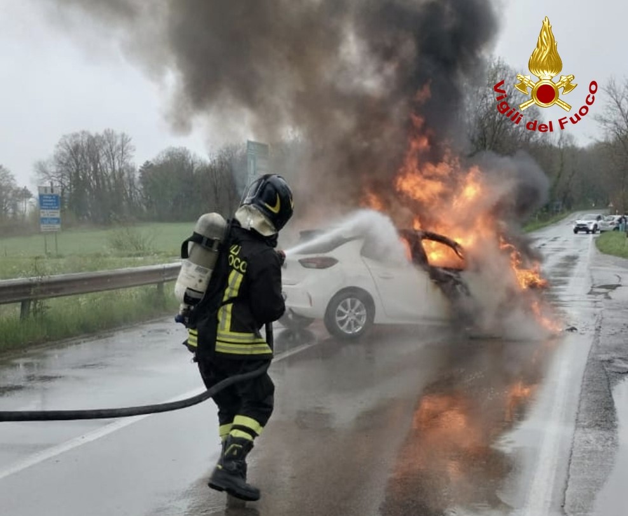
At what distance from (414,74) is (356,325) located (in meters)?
5.98

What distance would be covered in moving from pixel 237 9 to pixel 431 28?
12.0 ft

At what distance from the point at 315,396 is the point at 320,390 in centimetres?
23

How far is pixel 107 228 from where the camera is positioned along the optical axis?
33188 mm

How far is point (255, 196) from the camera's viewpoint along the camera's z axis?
410cm

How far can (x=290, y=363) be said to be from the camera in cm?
794

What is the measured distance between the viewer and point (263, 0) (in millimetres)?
12383

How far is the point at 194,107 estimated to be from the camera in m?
12.9

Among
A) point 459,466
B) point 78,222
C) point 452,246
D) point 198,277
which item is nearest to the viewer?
point 198,277

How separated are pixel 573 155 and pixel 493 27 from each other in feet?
200

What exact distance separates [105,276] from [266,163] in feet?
11.6

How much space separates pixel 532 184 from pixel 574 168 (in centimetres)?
6552

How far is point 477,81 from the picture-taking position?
14906 mm

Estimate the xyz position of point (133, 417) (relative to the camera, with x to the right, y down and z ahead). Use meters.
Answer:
(-1.49, 1.31, 5.86)

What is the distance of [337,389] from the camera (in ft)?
22.2

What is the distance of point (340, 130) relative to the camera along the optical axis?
1359 cm

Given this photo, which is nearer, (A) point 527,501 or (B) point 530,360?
(A) point 527,501

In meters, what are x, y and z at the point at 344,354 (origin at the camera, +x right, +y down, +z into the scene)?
(0.36, 1.15, 8.46)

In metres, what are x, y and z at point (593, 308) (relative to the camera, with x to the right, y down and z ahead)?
(4.98, 0.90, 12.68)

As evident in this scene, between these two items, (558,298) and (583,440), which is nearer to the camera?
(583,440)

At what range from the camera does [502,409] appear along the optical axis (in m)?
6.04

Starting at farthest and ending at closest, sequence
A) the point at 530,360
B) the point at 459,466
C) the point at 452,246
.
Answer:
the point at 452,246 → the point at 530,360 → the point at 459,466

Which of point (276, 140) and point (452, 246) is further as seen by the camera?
point (276, 140)
